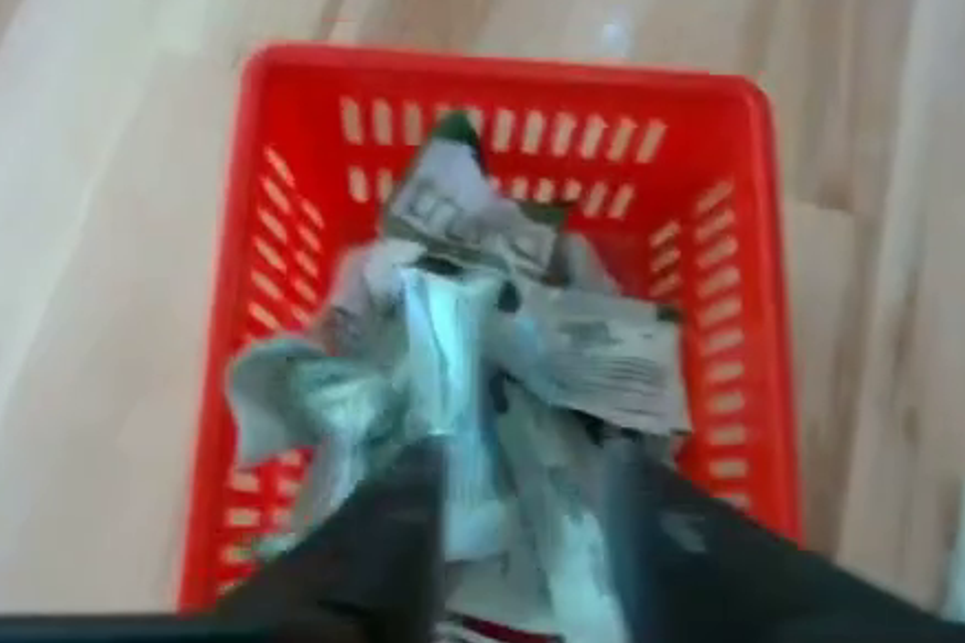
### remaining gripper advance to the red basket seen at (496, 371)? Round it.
~2 in.

